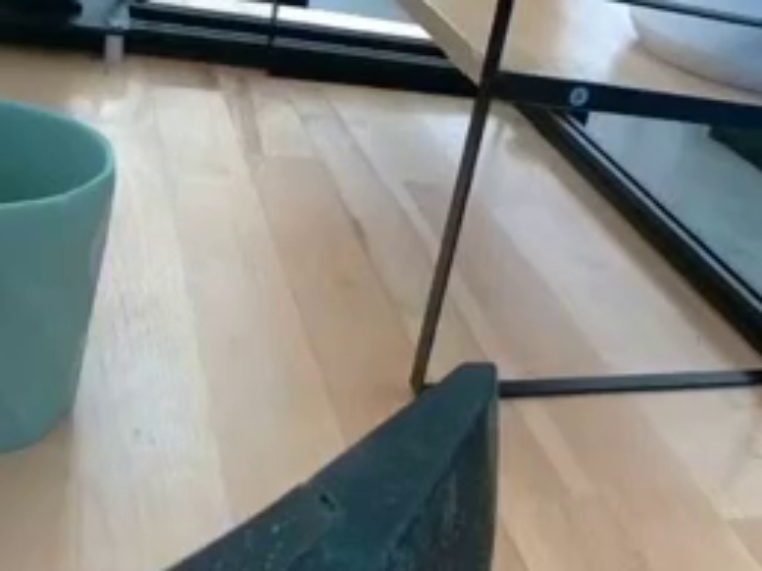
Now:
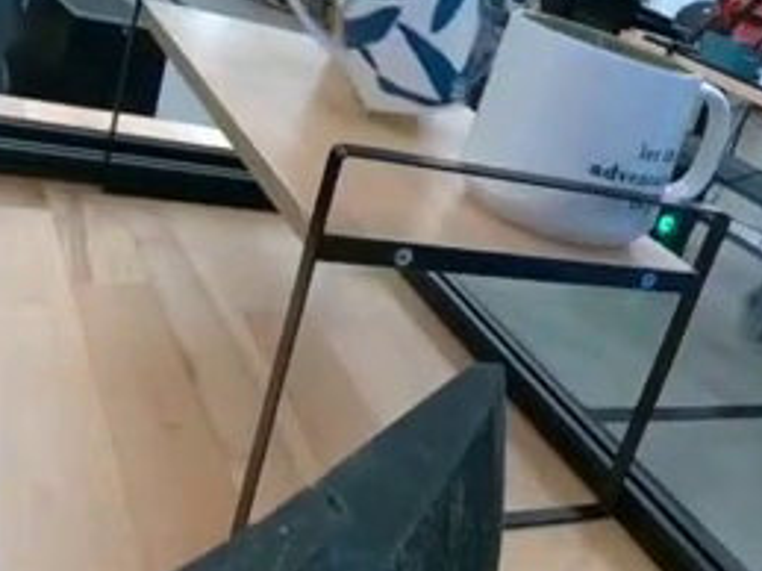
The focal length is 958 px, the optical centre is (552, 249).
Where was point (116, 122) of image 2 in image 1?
[275, 10]
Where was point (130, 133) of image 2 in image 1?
[289, 20]
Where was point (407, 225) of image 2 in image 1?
[581, 65]
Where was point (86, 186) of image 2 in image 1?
[252, 70]
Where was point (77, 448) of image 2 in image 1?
[262, 300]
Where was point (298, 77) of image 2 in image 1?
out of view
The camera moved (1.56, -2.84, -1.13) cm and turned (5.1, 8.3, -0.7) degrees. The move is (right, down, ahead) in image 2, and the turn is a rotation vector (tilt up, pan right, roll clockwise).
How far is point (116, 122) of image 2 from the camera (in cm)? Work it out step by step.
Same point in image 1: (275, 10)
Lens distortion: small
Without the rotation = (275, 10) rotated by (-5.1, -8.3, 0.7) degrees = (126, 84)
Shift in y = 84 − 122 = -38 px
Pixels from centre = 84 − 249 = -165 px
Depth = (focal length × move down − pixels from centre × move ahead) / shift = (958 × (-2.84) − (-165) × (-1.13)) / (-38) = (-2720.72 − 186.45) / (-38) = -2907.17 / (-38) = 76.5 cm
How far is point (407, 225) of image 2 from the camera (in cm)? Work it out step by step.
Same point in image 1: (581, 65)
Lens distortion: small
Without the rotation = (581, 65) rotated by (-5.1, -8.3, 0.7) degrees = (444, 151)
Shift in y = 151 − 225 = -74 px
Pixels from centre = 151 − 249 = -98 px
Depth = (focal length × move down − pixels from centre × move ahead) / shift = (958 × (-2.84) − (-98) × (-1.13)) / (-74) = (-2720.72 − 110.74) / (-74) = -2831.46 / (-74) = 38.3 cm
